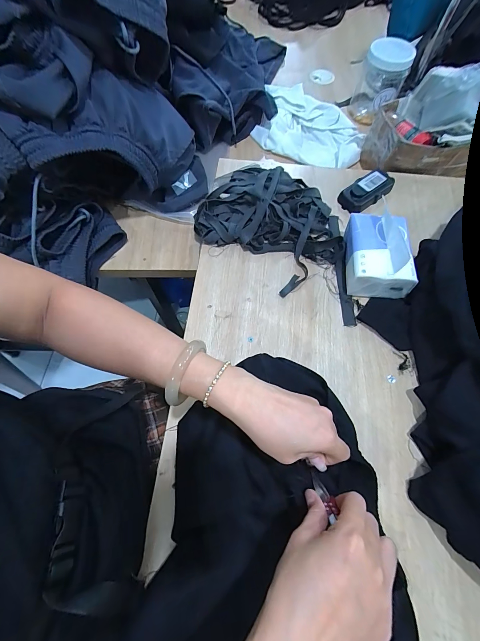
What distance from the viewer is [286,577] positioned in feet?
0.674

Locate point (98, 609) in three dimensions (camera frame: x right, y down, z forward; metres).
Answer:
(-0.119, 0.243, 0.232)

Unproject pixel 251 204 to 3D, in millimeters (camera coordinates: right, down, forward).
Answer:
(19, -192, 474)

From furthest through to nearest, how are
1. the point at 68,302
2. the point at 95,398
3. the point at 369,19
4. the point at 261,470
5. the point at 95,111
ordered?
the point at 369,19 → the point at 95,111 → the point at 95,398 → the point at 261,470 → the point at 68,302

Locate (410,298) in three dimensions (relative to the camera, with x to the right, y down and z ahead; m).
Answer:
(0.253, -0.033, 0.422)

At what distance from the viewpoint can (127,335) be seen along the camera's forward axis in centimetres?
27.0

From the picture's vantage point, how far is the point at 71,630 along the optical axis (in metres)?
0.230

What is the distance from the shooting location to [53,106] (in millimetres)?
373

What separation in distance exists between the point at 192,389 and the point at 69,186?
1.379 feet

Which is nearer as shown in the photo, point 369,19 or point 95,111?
point 95,111

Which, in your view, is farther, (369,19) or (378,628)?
(369,19)

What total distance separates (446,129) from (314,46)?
1.871 ft

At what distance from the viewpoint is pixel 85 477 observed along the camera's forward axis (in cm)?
27.9

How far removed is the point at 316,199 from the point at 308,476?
1.343 ft

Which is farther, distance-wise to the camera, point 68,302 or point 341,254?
point 341,254

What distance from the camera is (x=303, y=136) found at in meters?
0.644

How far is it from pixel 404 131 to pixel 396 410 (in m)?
0.520

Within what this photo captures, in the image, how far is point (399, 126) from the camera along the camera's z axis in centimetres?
54.4

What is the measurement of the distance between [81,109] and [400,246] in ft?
1.578

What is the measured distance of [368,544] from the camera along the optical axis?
0.688 feet

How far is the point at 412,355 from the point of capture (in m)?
0.407

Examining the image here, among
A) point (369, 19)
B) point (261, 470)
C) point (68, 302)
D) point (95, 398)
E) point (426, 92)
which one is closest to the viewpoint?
point (68, 302)

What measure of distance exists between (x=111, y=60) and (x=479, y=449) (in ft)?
2.223
